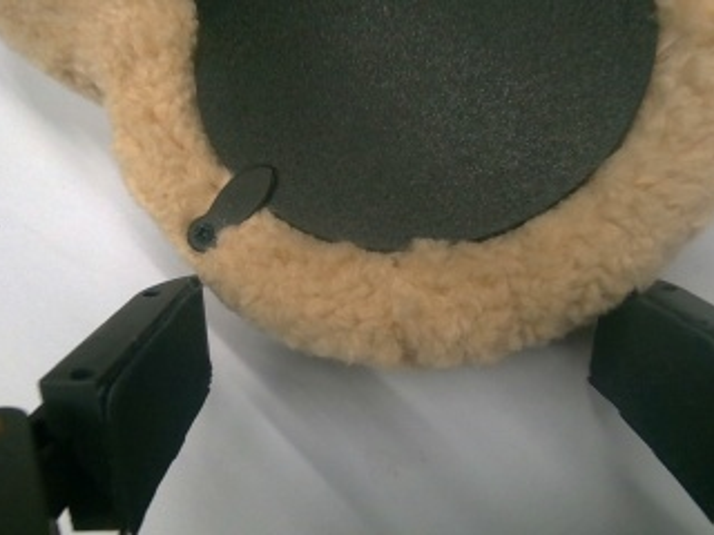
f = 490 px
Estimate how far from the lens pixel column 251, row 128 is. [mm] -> Roughly 89 mm.
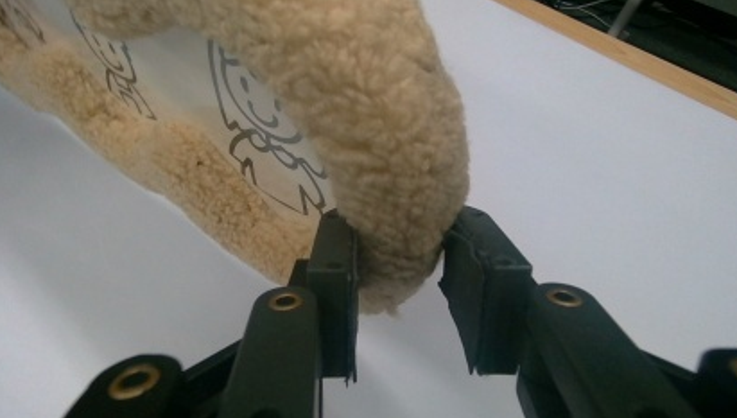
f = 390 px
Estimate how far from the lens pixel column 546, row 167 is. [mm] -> Roughly 266 mm.
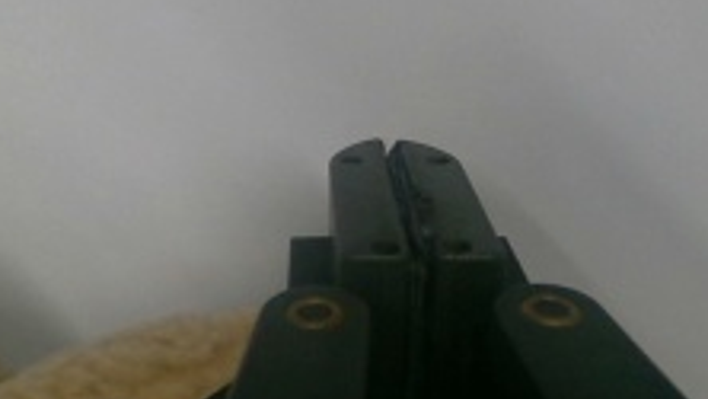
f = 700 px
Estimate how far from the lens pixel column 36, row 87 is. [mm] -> Roughly 126 mm.
